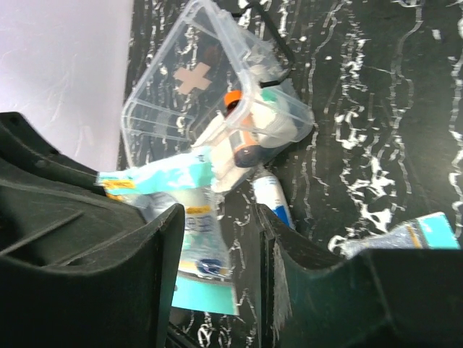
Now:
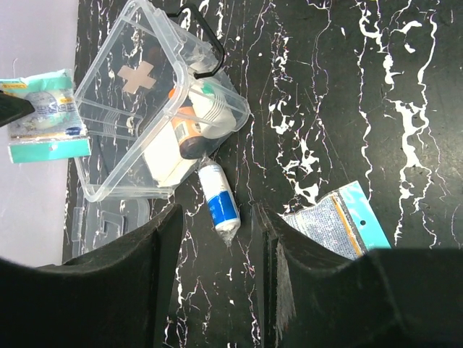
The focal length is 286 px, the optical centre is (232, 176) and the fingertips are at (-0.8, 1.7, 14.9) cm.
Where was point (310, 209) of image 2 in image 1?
[380, 238]
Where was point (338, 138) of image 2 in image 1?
[421, 161]
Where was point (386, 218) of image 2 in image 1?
out of view
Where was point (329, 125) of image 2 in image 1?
[410, 144]
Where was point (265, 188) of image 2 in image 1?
[325, 207]
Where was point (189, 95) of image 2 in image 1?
[252, 106]
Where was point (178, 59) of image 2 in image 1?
[243, 67]
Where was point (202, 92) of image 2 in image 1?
[262, 100]
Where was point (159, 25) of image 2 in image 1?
[223, 27]
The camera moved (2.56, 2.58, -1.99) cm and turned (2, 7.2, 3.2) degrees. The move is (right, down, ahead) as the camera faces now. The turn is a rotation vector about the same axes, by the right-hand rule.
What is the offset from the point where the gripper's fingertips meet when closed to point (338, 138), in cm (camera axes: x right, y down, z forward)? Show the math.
Same point in image 1: (421, 161)
Lens distortion: small
Without the rotation = (421, 161) rotated by (-2, -7.2, -3.2) degrees = (372, 163)
Disparity in x = 372 - 338 = 34 px
Pixels from centre = 372 - 232 = 140 px
Depth = (focal length · move right - pixels from centre · move ahead) / disparity = (286 · 2.56 - 140 · (-1.99)) / 34 = (732.16 - (-278.6)) / 34 = 1010.76 / 34 = 29.7 cm
Right of the camera ≈ 11.2 cm
Down from the camera ≈ -4.0 cm
From the fingertips = (right, down, depth) - fingertips = (11.2, -4.0, 29.7) - (-0.8, 1.7, 14.9) = (12.0, -5.7, 14.8) cm
Would the fingertips close on that exact spot? no
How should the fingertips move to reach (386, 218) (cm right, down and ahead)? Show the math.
Same point in image 1: out of view, so can't triangulate
Depth ≈ 26.1 cm
Right of the camera ≈ 14.3 cm
Down from the camera ≈ 3.9 cm
From the fingertips = (right, down, depth) - fingertips = (14.3, 3.9, 26.1) - (-0.8, 1.7, 14.9) = (15.1, 2.2, 11.2) cm
Would the fingertips close on that exact spot? no
